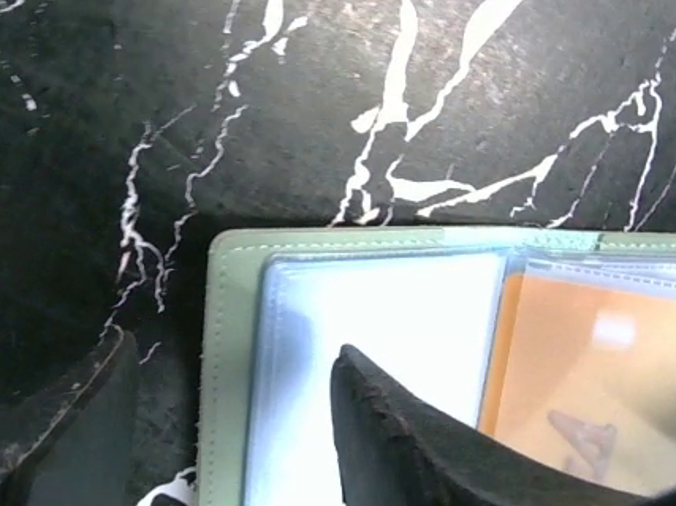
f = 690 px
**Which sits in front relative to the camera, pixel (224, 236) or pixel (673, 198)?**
pixel (224, 236)

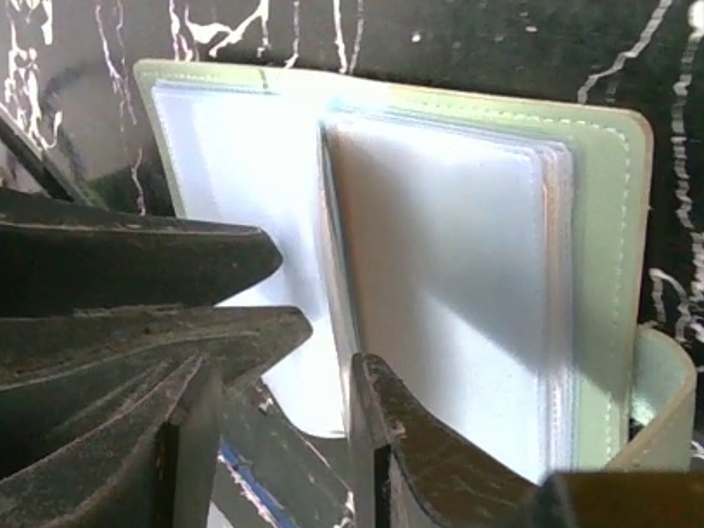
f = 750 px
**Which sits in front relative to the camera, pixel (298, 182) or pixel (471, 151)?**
pixel (471, 151)

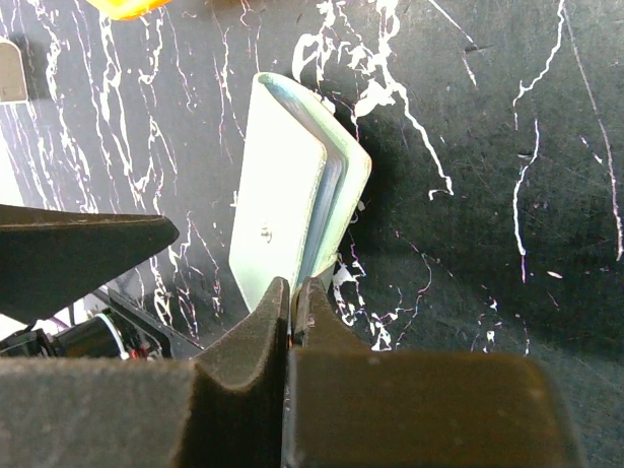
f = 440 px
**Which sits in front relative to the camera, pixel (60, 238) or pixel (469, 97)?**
pixel (469, 97)

